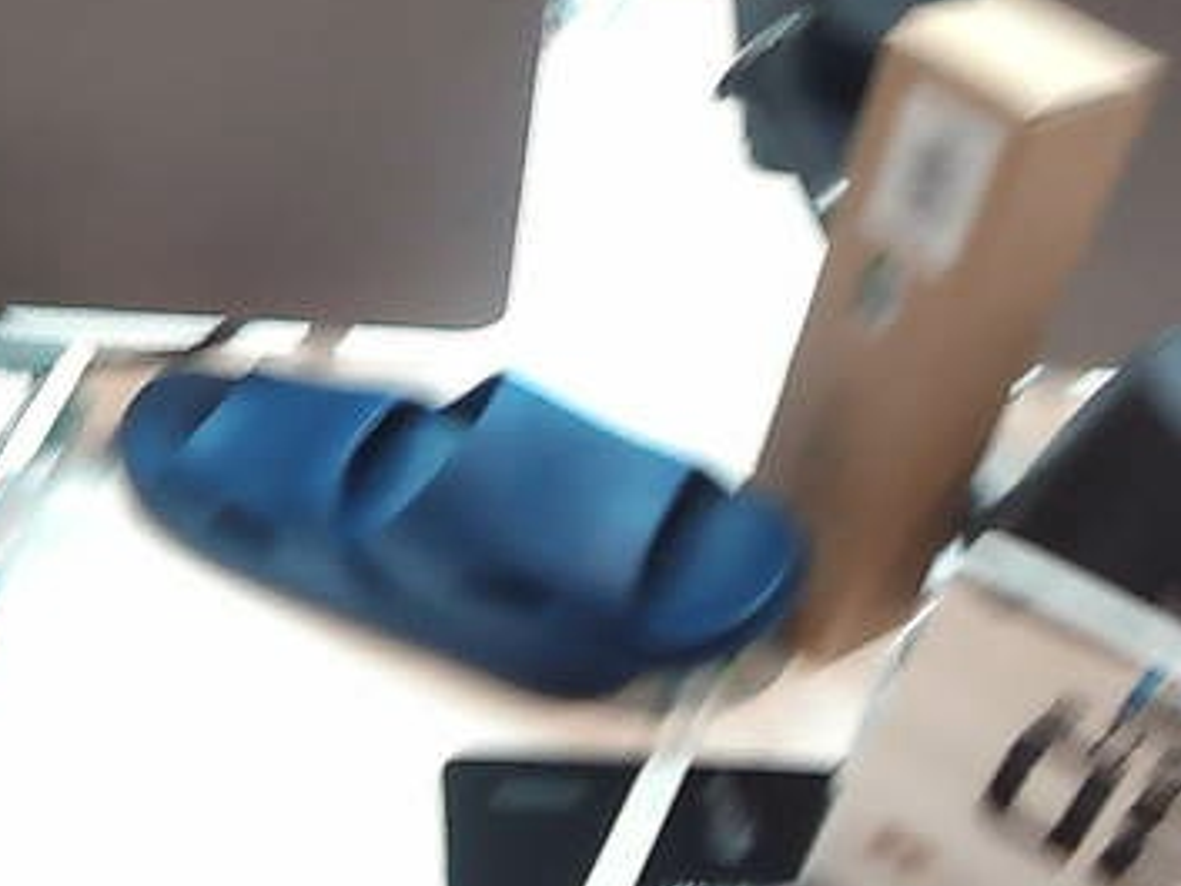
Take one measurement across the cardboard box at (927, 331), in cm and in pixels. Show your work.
Physical size: about 8.7 cm
Edge pixels: (821, 282), (1018, 374)
Apparent size = sqrt((1018 - 821)^2 + (374 - 282)^2) = 217 px
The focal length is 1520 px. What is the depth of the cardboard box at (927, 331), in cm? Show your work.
Depth = focal length * physical size / apparent size = 1520 * 8.7 / 217 = 60.9 cm
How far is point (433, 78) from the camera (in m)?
0.713
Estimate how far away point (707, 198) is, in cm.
98.4
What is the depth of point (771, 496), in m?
0.674
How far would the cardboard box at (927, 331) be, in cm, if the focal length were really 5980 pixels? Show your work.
Depth = focal length * physical size / apparent size = 5980 * 8.7 / 217 = 239.8 cm
